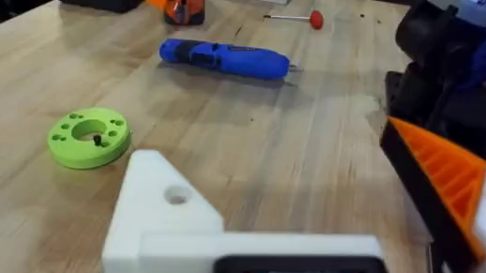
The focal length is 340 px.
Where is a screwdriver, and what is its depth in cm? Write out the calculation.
Position in the image: (245, 61)
Edges: (225, 72), (229, 44)
Size in the image = sqrt((229 - 225)^2 + (72 - 44)^2) = 28 px
Actual size ≈ 4.4 cm
Depth = focal length * actual size / size in the image = 340 * 4.4 / 28 = 53.4 cm
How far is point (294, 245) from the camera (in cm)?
10.1
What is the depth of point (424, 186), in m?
0.165
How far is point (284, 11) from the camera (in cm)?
77.5
